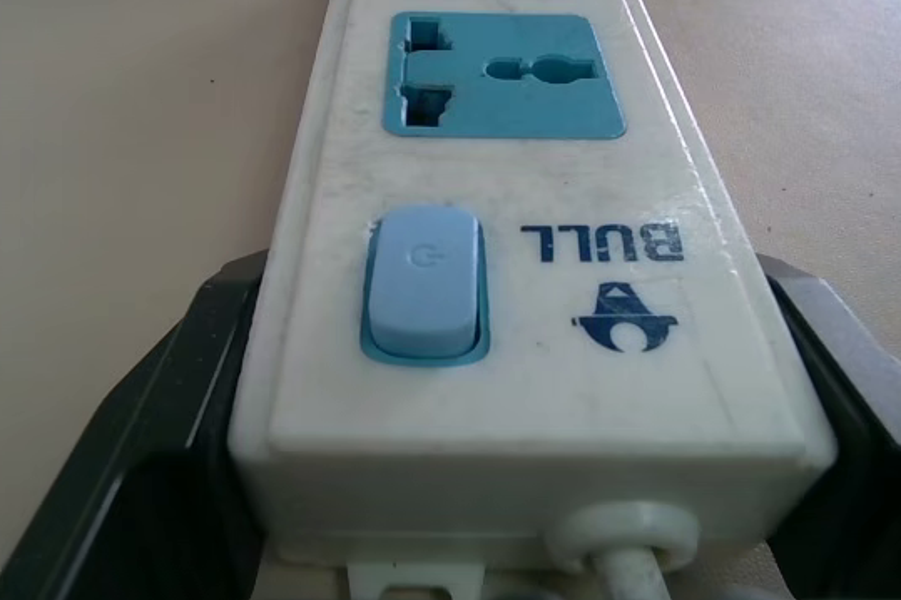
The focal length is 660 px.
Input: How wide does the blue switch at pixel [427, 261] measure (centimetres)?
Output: 1.1 centimetres.
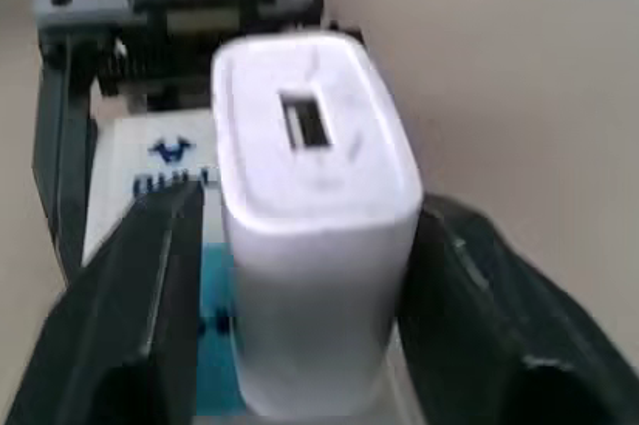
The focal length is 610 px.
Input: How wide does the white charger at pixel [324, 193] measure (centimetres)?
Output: 2.4 centimetres.
